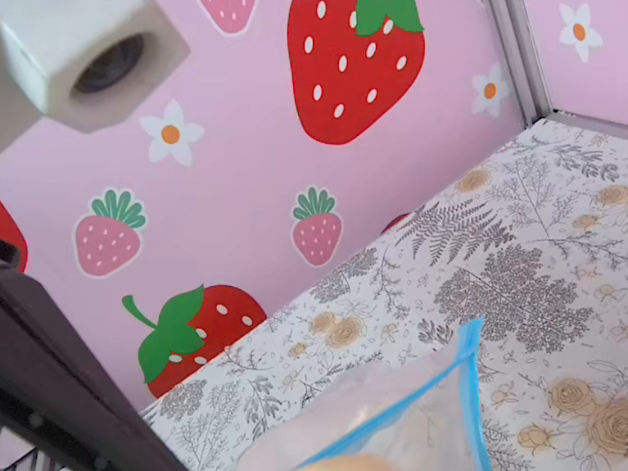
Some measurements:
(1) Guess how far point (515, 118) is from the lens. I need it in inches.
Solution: Close to 29.0 in.
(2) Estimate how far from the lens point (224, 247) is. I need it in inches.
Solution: About 26.7 in.
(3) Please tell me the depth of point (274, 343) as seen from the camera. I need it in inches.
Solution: Estimated at 23.6 in.
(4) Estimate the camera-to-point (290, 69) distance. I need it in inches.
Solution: 25.2 in or so.
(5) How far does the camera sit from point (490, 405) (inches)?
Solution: Somewhere near 15.3 in.
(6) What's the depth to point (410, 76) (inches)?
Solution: 26.8 in.
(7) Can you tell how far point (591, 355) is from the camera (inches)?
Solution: About 14.7 in.
